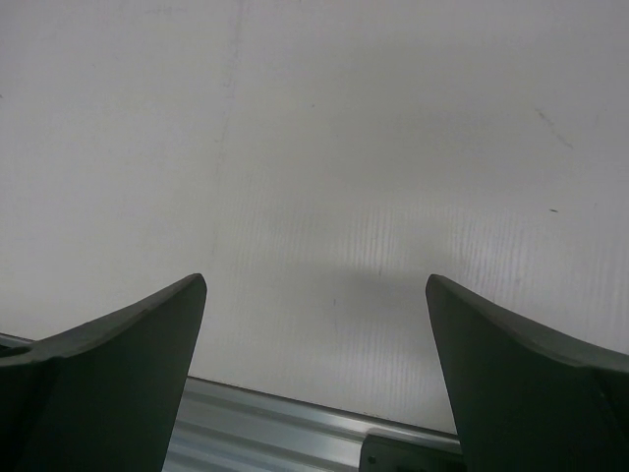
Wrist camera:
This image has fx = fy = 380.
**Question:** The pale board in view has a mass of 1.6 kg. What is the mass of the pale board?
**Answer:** The pale board has a mass of 1.6 kg.

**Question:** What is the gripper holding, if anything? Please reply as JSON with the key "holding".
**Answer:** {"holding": null}

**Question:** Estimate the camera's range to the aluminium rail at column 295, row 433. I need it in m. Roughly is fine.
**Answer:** Maybe 0.33 m.

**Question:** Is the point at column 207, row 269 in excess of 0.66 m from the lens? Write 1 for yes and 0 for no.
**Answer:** 0

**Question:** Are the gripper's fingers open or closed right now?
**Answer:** The gripper is open, with a wide gap between its two fingers.

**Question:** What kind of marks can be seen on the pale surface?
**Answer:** Faint scuffs and small dark specks

